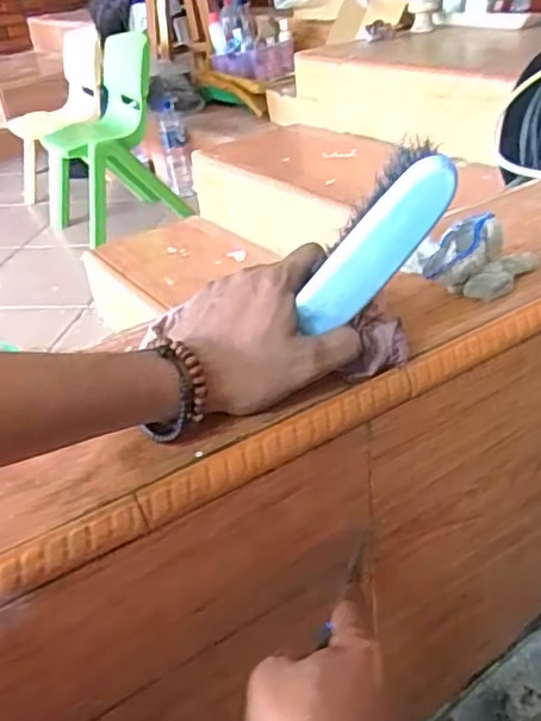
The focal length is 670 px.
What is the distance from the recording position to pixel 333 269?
40.8 cm

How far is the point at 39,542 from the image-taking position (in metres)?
0.354

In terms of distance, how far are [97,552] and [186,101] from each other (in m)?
2.059

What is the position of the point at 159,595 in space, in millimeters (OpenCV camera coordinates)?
(-68, 143, 407)

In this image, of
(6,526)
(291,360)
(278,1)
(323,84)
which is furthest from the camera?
(278,1)

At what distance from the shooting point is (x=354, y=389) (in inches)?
17.40

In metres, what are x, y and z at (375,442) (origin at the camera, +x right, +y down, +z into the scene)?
(0.073, 0.057, 0.463)

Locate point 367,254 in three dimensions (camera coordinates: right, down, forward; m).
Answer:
(0.058, -0.063, 0.400)

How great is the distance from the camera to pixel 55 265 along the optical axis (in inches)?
78.08

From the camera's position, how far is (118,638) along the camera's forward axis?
0.403 m

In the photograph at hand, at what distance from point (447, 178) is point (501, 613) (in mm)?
487

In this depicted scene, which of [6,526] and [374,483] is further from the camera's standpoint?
[374,483]

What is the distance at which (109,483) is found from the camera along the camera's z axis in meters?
0.387

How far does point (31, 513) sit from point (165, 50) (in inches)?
89.59

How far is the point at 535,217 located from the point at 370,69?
3.295 ft

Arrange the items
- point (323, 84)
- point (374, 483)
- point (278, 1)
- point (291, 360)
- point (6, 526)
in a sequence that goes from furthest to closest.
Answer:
1. point (278, 1)
2. point (323, 84)
3. point (374, 483)
4. point (291, 360)
5. point (6, 526)

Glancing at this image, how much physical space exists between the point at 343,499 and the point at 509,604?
1.076 feet

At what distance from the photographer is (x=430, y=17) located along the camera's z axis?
1701 millimetres

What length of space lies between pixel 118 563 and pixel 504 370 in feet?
1.026

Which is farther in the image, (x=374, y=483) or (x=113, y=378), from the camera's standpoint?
(x=374, y=483)

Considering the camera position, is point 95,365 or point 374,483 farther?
point 374,483

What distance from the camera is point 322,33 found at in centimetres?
204.3

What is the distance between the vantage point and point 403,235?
1.295 feet
